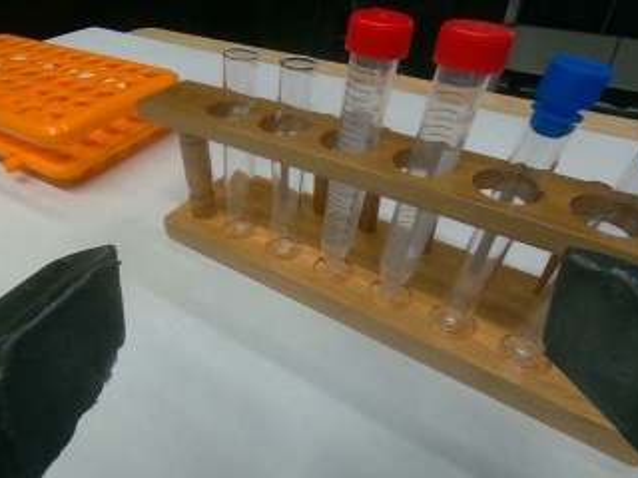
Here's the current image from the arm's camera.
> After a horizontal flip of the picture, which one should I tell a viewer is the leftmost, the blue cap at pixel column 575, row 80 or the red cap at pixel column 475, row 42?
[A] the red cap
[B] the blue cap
B
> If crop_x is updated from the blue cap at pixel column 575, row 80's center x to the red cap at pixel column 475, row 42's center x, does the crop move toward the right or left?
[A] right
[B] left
B
